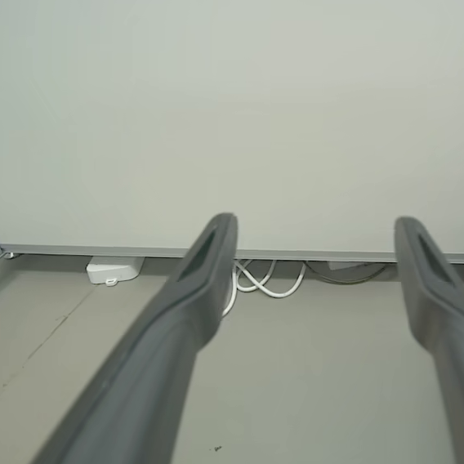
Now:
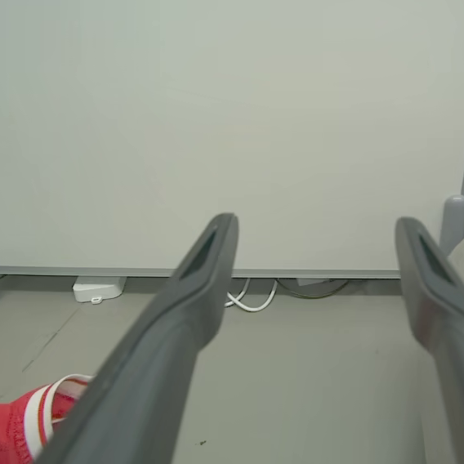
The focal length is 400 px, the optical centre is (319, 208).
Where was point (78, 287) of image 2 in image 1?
[92, 267]
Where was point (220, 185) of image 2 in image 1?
[240, 154]
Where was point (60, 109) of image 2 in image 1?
[61, 67]
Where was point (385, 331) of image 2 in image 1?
hidden
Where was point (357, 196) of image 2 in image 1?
[398, 166]
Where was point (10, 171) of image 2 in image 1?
[13, 140]
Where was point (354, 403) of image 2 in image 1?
[394, 409]
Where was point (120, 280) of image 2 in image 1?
[137, 261]
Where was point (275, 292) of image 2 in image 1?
[303, 276]
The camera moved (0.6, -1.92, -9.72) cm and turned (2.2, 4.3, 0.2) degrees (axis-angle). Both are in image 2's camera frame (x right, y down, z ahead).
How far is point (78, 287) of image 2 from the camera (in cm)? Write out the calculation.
In image 1: (92, 267)
Lens distortion: small
Without the rotation = (92, 267) rotated by (-2.2, -4.3, -0.2) degrees = (49, 287)
Disparity in x = 49 - 78 = -29 px
Pixels from centre = 49 - 319 = -270 px
Depth = (focal length * move right - pixels from centre * move ahead) / disparity = (400 * 0.6 - (-270) * (-9.72)) / (-29) = (240 - 2624.4) / (-29) = -2384.4 / (-29) = 82.2 cm
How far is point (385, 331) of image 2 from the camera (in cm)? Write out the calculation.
In image 1: hidden, so can't triangulate
Depth by eye ≈ 73.8 cm
